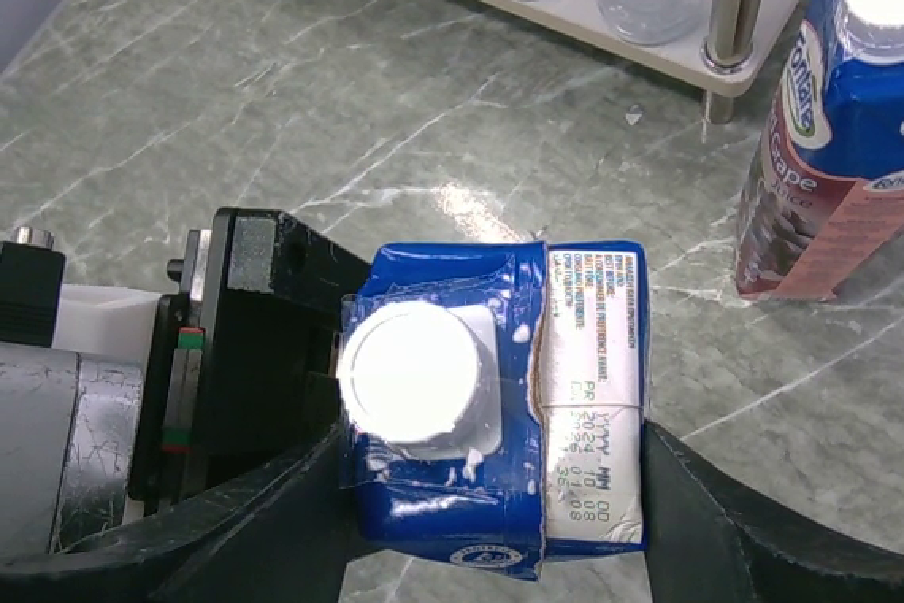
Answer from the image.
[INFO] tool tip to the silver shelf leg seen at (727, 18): 287 mm.
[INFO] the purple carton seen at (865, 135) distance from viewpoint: 200 mm.
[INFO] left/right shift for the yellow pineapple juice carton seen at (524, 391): 6 mm to the right.
